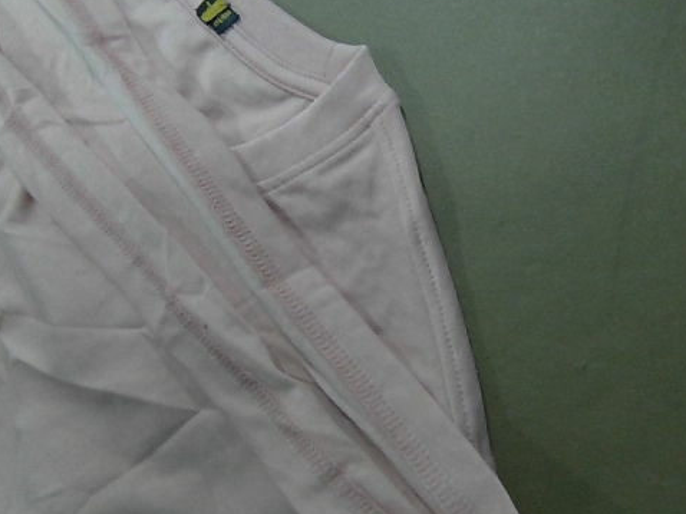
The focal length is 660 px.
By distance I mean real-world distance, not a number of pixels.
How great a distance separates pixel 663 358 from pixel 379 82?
0.431ft

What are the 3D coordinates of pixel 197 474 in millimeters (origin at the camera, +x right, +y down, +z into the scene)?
(-55, 82, 253)

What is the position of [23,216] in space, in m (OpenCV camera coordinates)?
(-0.137, -0.018, 0.284)

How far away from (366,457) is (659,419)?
9.4 centimetres

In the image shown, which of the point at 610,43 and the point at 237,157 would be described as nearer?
the point at 610,43

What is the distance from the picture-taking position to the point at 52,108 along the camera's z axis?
282mm

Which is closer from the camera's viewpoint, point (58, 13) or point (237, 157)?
point (237, 157)

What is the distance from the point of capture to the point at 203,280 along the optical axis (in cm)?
25.4

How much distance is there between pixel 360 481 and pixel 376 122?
4.94 inches

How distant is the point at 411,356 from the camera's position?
0.755ft

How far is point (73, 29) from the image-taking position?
280 millimetres

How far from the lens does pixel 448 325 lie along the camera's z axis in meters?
0.227

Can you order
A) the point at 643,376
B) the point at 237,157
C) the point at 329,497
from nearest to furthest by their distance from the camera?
1. the point at 643,376
2. the point at 329,497
3. the point at 237,157

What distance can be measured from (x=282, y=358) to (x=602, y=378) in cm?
10.9

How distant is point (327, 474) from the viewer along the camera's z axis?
234 mm

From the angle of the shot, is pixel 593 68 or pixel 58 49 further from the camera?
pixel 58 49

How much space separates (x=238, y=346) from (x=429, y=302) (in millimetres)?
73

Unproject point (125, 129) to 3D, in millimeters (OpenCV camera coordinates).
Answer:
(-88, -52, 268)

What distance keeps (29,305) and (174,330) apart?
7.3cm

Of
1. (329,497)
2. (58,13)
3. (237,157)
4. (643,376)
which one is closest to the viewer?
(643,376)

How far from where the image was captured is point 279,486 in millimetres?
241

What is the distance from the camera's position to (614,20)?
0.707ft

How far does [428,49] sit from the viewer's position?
23.5cm
